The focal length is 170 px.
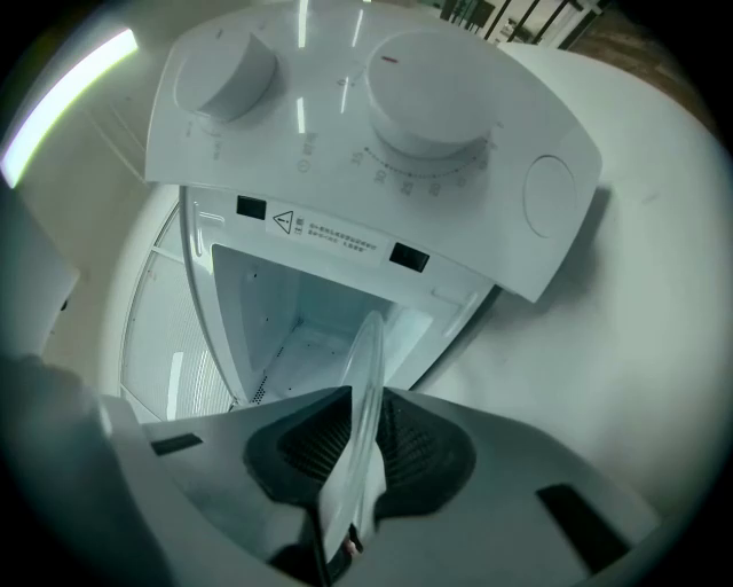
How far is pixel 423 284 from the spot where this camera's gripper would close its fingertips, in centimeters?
7.8

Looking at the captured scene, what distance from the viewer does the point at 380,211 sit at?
0.268 ft

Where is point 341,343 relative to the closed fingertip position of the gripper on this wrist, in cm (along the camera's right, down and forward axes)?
(-6.0, 6.0, 34.7)

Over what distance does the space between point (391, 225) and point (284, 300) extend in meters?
0.339

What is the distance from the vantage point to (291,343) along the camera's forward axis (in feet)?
1.301

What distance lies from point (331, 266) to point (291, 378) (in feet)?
1.048

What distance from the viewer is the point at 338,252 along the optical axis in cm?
10.5

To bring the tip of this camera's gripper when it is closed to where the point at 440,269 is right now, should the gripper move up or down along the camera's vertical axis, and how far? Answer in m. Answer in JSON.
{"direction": "up", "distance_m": 0.073}

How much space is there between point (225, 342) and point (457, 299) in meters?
0.234

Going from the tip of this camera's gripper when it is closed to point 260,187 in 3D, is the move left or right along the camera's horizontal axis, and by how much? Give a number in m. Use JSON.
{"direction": "left", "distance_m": 0.052}

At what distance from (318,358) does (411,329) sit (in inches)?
12.29

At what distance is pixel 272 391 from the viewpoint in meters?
0.284

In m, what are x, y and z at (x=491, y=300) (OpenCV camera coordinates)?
(0.100, 0.000, 0.122)

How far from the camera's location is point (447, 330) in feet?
0.431

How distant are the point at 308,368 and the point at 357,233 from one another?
0.358 metres

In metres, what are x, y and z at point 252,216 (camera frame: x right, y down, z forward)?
(-0.073, -0.054, 0.093)

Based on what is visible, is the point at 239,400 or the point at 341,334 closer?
the point at 239,400

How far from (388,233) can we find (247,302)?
0.204m

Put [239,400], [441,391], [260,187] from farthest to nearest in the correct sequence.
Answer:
1. [239,400]
2. [441,391]
3. [260,187]

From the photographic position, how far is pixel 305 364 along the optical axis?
37.5 cm

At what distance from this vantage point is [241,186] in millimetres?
76

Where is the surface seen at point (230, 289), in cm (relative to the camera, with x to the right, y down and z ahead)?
(-13.8, -1.2, 14.9)

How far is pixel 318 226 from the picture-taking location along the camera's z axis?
0.314 ft

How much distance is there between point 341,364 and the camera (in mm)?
409

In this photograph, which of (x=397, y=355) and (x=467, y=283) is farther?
(x=397, y=355)

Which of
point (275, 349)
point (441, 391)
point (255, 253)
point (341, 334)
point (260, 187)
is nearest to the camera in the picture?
point (260, 187)

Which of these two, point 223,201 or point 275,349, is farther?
point 275,349
